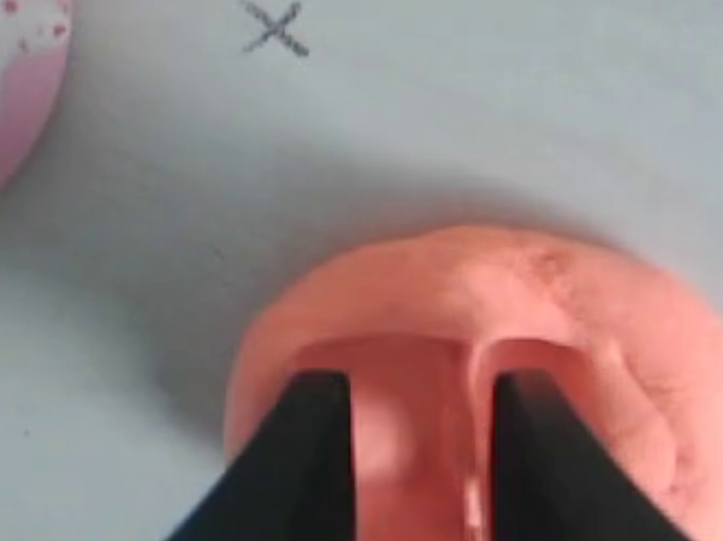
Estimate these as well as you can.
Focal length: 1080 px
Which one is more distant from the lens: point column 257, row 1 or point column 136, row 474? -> point column 136, row 474
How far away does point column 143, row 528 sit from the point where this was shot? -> 154 mm
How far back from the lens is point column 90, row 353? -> 147 mm
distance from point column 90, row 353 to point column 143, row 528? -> 26 mm
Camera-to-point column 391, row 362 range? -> 126 mm
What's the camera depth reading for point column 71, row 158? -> 140 mm
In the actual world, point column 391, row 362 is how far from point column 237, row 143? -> 34 mm
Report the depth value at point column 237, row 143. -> 136 mm
